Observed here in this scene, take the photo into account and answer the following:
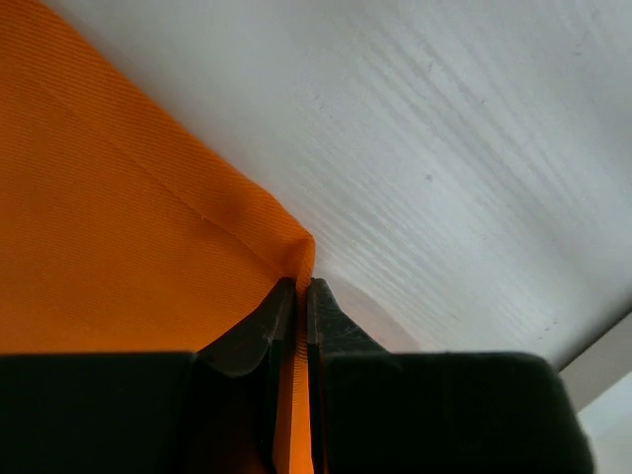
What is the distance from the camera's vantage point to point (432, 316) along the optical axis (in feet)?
0.561

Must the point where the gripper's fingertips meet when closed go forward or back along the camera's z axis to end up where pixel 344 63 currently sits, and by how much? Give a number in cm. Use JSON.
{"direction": "back", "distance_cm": 2.5}

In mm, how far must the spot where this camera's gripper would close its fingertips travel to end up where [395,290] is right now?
41

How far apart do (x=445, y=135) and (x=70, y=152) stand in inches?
4.94

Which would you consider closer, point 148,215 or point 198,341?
point 148,215

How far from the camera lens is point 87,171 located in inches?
4.90

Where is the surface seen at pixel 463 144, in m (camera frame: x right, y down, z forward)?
(0.052, -0.035, 0.139)

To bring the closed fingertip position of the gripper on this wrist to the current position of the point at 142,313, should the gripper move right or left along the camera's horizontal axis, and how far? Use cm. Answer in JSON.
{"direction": "left", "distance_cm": 6.1}

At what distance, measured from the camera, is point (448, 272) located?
162 millimetres

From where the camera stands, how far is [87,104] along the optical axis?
0.381 ft

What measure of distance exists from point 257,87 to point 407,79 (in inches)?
1.96

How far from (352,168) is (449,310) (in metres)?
0.079

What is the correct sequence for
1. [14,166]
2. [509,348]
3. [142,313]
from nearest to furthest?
[14,166], [142,313], [509,348]

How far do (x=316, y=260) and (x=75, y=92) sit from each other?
0.097 meters

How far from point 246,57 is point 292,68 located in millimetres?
15

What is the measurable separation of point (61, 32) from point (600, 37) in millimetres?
169

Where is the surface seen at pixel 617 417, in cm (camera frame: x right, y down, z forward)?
(14.4, 8.4, 18.5)

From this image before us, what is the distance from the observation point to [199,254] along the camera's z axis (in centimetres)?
13.9

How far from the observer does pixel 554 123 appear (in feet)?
0.454

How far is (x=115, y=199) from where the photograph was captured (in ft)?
0.422

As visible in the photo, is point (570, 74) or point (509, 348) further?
point (509, 348)

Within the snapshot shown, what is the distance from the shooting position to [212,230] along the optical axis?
0.137 metres

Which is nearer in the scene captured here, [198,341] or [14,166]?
[14,166]

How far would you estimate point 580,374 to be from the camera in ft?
0.593

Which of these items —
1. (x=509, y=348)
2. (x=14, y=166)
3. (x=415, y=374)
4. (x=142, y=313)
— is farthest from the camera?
(x=509, y=348)

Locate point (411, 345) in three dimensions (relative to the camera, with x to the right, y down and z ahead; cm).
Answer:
(4.3, 4.7, 17.7)

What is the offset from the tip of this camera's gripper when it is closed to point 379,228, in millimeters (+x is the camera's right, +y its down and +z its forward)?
(30, -22, 1)
